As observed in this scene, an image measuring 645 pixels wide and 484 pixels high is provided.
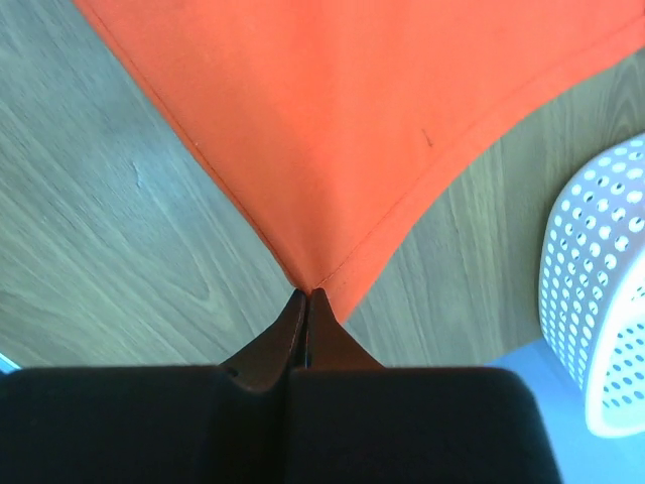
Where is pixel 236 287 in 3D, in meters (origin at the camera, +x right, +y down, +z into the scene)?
(-0.055, 0.026, 0.246)

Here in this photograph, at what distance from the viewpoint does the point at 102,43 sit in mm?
163

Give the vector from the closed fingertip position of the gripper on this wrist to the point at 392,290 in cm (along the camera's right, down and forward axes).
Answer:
(5.3, 1.3, 13.4)

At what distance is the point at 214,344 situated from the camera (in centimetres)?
26.6

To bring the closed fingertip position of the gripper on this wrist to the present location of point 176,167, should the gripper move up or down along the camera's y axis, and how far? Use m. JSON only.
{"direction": "up", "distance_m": 0.058}

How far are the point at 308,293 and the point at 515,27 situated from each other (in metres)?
0.18

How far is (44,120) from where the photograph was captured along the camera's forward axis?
0.17m

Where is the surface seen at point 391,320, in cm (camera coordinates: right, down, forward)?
(5.0, 5.6, 29.9)

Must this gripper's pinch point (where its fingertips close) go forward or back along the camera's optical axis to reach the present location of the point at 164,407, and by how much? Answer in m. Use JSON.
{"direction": "back", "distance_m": 0.118}

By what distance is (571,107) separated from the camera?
240 millimetres

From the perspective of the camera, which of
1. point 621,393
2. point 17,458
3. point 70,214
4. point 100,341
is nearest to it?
point 17,458

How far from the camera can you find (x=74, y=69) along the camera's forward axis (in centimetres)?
16.5

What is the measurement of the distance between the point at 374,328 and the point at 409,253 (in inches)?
2.65

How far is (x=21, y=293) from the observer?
0.697 ft

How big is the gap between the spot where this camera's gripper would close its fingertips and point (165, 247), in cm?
11.0

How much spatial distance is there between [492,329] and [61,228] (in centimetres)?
32.0

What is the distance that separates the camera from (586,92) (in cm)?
23.6

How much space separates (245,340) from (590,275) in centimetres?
22.0

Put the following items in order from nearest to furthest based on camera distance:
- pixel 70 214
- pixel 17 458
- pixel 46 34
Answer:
1. pixel 17 458
2. pixel 46 34
3. pixel 70 214

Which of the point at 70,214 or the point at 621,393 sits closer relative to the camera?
the point at 70,214

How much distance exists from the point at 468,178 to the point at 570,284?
0.327 feet

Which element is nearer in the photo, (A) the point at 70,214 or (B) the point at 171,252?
(A) the point at 70,214

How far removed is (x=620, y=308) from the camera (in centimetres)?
21.6

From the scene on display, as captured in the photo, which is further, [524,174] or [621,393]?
[621,393]

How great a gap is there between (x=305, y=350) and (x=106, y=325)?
19.2 cm

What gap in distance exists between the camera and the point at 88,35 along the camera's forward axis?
0.527 ft

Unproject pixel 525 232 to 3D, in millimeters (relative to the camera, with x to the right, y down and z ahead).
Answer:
(146, -9, 287)
